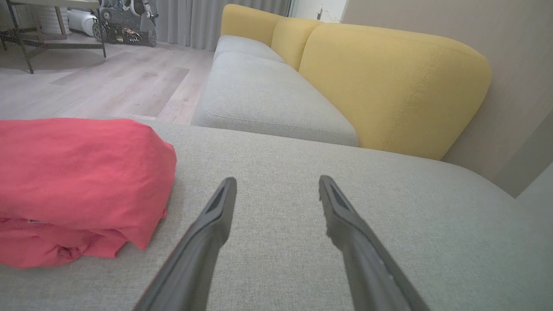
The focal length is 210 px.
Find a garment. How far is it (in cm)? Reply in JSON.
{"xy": [87, 169], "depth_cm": 18.0}
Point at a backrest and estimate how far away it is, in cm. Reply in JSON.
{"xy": [402, 80], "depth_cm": 64.3}
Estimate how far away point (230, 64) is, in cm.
105.5
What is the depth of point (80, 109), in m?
1.079
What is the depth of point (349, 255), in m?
0.074
